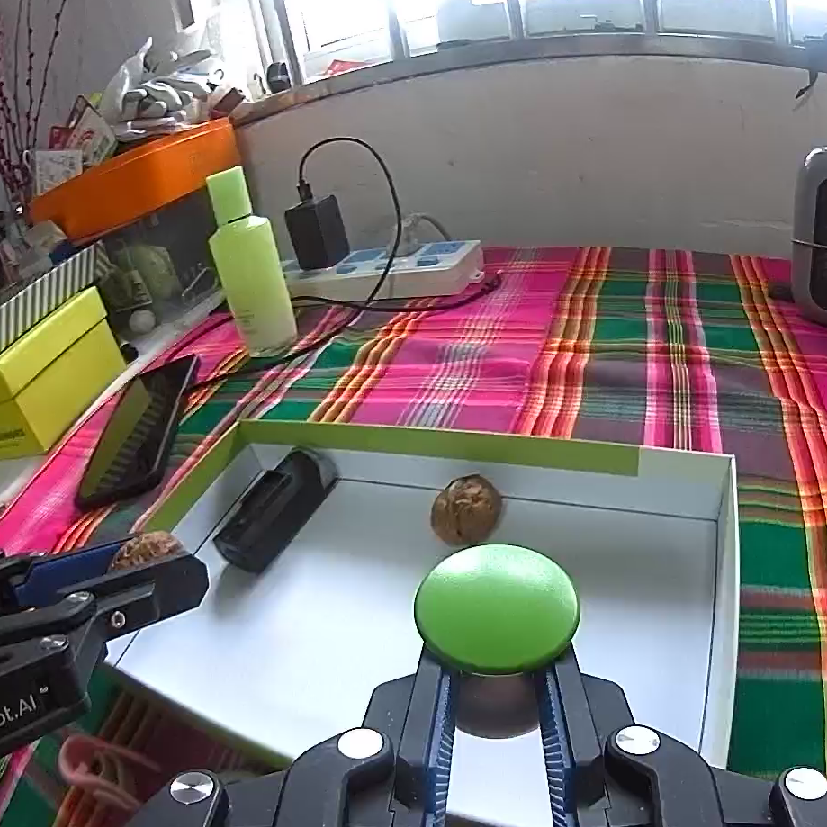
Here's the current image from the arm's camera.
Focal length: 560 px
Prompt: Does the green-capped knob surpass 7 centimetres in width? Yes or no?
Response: no

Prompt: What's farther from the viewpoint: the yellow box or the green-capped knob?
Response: the yellow box

